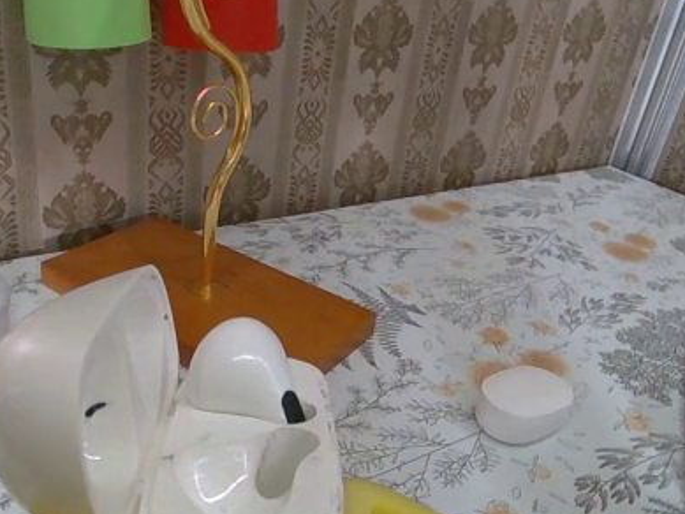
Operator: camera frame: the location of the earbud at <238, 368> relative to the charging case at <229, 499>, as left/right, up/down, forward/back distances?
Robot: 0.001 m right, 0.010 m up, 0.017 m forward.
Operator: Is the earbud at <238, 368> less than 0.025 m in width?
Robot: Yes.
